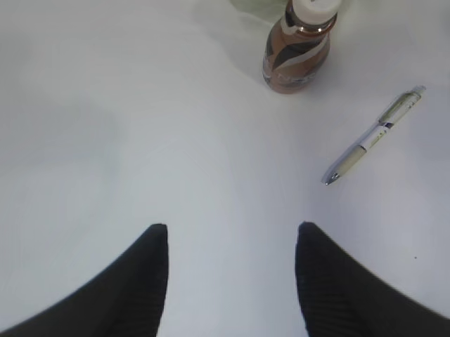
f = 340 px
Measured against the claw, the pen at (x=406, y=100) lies right.
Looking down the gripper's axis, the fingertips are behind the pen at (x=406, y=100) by 27.0 cm.
